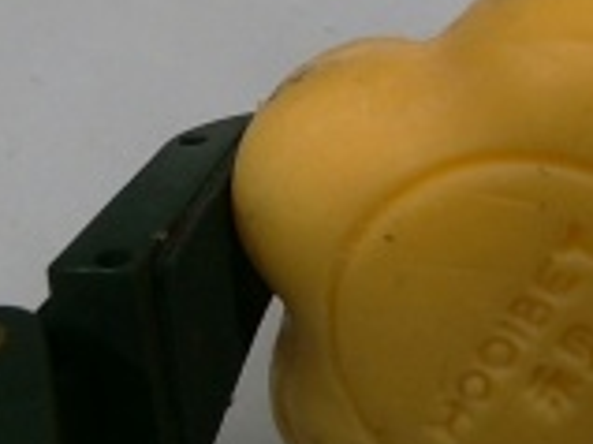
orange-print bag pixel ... not in this picture
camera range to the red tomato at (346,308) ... not in the image
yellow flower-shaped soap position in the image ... (550,255)
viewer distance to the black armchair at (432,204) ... no black armchair in view
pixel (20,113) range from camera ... 6.6 inches
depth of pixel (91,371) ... 2.9 inches
